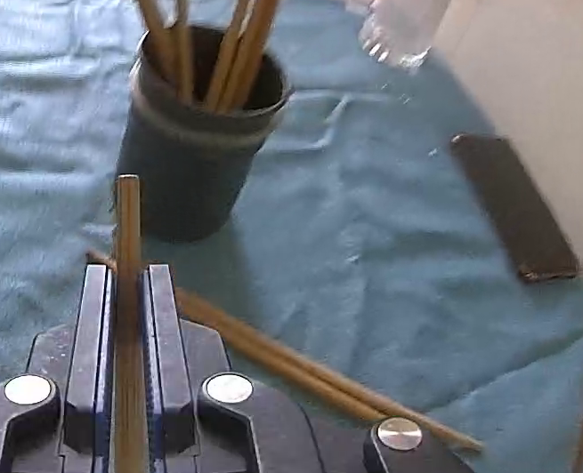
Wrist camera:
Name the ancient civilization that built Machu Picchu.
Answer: The Inca
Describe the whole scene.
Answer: A dark gripper holds a thin wooden stick upright over a wrinkled blue cloth. Behind it stands a dark cup with more sticks in it, and other sticks lie on the cloth nearby. A dark, flat rectangular object that looks like a phone lies to the right, and something clear is partly visible at the top.
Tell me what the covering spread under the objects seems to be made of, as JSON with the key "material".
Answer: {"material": "fabric"}
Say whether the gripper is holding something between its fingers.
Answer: Yes, the gripper has something held between its fingers.
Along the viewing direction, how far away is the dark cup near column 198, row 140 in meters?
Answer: 0.254m
